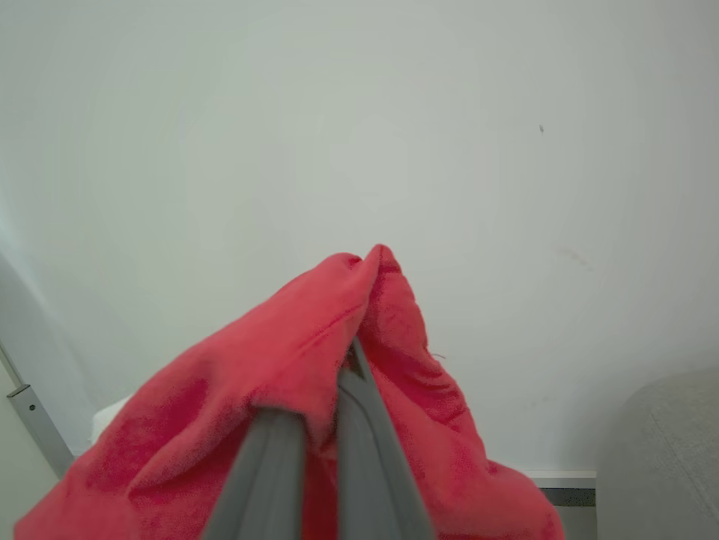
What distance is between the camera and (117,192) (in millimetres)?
631

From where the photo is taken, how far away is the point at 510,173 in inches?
19.02

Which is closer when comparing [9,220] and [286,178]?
[286,178]

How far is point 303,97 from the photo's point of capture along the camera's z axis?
51.0cm

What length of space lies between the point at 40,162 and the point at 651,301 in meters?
1.033

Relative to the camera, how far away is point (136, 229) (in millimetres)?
648

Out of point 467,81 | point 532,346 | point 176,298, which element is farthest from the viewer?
point 176,298

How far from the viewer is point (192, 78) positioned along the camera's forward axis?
1.754ft

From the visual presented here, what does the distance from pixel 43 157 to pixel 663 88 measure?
958 mm

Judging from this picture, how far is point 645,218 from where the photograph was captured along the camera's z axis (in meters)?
0.464

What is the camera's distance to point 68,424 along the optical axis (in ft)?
3.048

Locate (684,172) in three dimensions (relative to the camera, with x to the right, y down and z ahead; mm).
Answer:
(367, -109, 440)

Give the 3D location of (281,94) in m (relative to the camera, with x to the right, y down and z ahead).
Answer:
(-0.111, -0.242, 0.514)

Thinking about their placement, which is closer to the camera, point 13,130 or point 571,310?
point 571,310

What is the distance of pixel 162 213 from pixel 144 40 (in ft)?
0.852

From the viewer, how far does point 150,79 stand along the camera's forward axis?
54.8 centimetres

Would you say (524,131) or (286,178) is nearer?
(524,131)

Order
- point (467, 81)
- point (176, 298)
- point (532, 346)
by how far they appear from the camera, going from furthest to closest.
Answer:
point (176, 298), point (532, 346), point (467, 81)

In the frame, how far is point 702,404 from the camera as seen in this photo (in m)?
0.334

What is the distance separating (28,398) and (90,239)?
371mm

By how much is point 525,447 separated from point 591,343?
0.212 metres

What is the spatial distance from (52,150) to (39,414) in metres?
0.552

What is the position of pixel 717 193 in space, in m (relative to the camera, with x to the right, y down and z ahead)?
(0.405, -0.086, 0.439)
